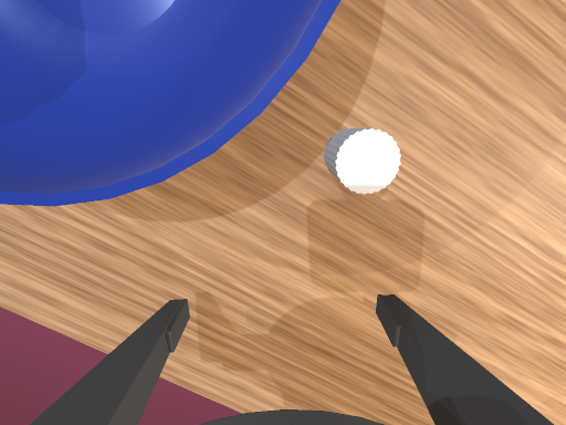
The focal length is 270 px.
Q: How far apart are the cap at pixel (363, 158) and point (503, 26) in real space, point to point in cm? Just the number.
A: 7.1
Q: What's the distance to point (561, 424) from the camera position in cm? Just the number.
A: 14.6
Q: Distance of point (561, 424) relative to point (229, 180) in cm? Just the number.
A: 21.9
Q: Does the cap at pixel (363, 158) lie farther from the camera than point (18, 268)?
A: no
